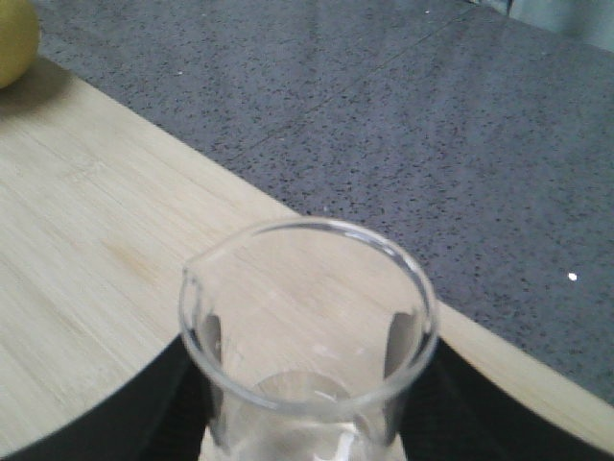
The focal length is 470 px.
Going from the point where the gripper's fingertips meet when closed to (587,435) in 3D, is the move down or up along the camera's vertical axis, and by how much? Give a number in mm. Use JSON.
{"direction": "down", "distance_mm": 35}

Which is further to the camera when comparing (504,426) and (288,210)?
(288,210)

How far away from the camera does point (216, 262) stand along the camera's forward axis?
3.81 inches

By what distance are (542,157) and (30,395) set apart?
27.9cm

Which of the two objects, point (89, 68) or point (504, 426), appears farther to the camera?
point (89, 68)

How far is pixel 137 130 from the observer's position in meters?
0.250

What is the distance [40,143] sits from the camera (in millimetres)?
239

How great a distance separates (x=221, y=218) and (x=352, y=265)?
0.118m

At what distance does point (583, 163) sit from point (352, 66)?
0.167 metres

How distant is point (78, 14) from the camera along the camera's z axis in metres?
0.380

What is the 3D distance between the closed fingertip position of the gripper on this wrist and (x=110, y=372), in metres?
0.080

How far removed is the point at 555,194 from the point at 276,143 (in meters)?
0.158

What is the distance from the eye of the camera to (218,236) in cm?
20.1

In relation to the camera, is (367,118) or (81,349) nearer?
(81,349)

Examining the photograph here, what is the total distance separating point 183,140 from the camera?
276 millimetres

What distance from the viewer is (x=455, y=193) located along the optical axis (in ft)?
0.838

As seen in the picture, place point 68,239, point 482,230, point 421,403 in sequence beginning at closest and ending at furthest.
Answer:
1. point 421,403
2. point 68,239
3. point 482,230

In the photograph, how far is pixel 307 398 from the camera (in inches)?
4.97

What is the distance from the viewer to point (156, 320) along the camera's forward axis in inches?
6.76

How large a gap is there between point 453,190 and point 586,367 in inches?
4.23

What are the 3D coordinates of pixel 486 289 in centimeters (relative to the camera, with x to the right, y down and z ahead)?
(7.8, 3.1, 21.0)

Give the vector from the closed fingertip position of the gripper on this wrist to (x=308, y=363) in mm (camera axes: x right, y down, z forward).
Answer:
(-1, 7, 10)

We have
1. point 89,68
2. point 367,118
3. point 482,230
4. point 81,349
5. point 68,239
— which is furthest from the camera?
point 89,68

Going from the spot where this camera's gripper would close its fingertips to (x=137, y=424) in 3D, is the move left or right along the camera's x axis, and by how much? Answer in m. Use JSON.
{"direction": "left", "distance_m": 0.026}

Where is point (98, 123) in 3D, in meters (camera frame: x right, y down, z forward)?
(-0.113, -0.052, 0.252)

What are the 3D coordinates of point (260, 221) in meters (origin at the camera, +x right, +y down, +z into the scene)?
(-0.022, 0.000, 0.208)

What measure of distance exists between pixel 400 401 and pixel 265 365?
41mm
